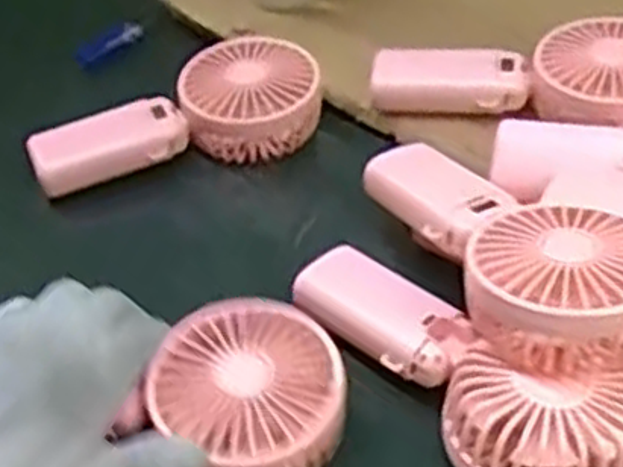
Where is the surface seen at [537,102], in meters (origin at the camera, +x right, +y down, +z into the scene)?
(0.132, -0.077, 0.592)

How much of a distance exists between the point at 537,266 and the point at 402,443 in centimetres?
10.3

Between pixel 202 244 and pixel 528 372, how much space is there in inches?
7.62

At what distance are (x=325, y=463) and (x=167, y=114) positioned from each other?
0.797 feet

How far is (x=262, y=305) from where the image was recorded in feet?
1.513

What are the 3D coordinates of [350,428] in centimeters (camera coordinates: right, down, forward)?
(1.8, 9.1, 46.3)

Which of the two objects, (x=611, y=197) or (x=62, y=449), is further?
(x=611, y=197)

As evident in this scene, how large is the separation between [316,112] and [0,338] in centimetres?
25.2

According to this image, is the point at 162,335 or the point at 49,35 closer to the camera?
the point at 162,335

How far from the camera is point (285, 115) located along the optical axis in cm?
58.3

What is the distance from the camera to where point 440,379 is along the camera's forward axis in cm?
46.8

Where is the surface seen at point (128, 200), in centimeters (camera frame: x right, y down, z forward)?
(-10.7, -1.9, 57.4)

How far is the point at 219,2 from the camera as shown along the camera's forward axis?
0.722 meters

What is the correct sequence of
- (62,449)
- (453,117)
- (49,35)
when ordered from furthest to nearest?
1. (49,35)
2. (453,117)
3. (62,449)

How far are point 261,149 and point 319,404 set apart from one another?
0.696ft

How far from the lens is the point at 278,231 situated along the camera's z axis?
0.560 meters

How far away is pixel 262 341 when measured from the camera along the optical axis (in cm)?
44.6

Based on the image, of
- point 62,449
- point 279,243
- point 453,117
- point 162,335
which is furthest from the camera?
point 453,117

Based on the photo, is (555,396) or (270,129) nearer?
(555,396)

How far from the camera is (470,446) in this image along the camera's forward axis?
434mm

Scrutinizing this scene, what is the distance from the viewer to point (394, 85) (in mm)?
600

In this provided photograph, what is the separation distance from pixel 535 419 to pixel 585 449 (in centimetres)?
2.3

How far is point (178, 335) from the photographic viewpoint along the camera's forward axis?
1.500 feet
